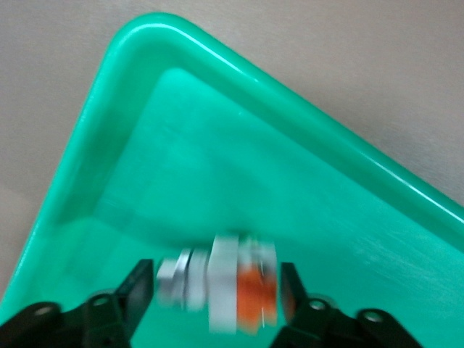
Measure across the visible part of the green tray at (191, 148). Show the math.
Actual span ≈ 19.6 cm
Edge pixels: (59, 165), (433, 189)
Apparent span = √((433 − 59)² + (189 − 165)²) = 375 px
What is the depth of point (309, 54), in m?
0.147
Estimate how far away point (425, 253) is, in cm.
17.5
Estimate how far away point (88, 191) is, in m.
0.173
